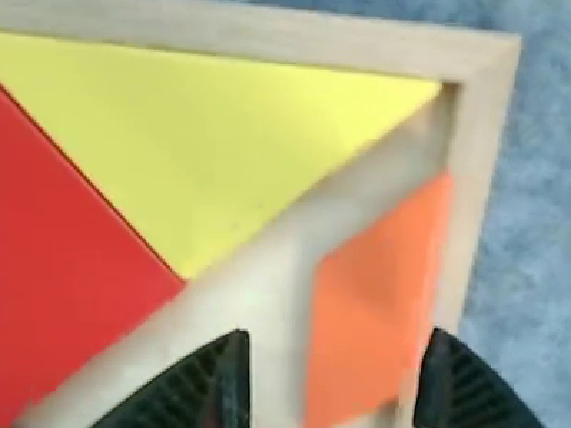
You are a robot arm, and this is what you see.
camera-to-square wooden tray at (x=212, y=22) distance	128 mm
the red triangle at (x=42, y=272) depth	144 mm
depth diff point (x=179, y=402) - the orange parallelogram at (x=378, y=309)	-41 mm
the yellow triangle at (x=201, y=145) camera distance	133 mm
